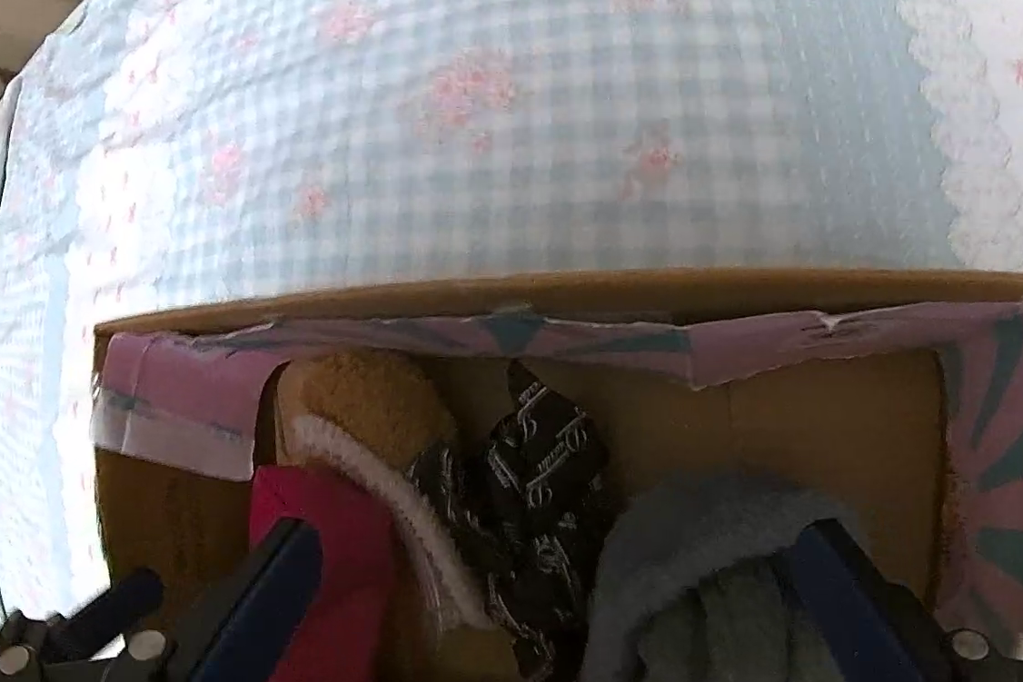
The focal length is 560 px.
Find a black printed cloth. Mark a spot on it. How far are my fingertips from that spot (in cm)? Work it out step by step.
Where the fingertips would meet: pixel (553, 517), depth ≈ 12.9 cm
Black printed cloth: pixel (545, 473), depth ≈ 18.8 cm
Ahead = object depth - fingertip depth = 18.8 - 12.9 = 5.9 cm
Right of the fingertips ≈ -0.2 cm
Down from the fingertips ≈ 0.1 cm
Straight-line distance = √(ahead² + right² + down²) = √(5.9² + (-0.2)² + 0.1²) = 5.9 cm
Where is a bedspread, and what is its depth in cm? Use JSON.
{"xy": [554, 64], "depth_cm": 20.6}
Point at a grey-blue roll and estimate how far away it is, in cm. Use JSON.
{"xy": [700, 618], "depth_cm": 13.6}
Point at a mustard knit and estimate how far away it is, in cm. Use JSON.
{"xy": [363, 400], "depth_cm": 19.1}
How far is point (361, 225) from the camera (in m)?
0.231
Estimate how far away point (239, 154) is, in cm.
26.2
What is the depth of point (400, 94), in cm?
22.8
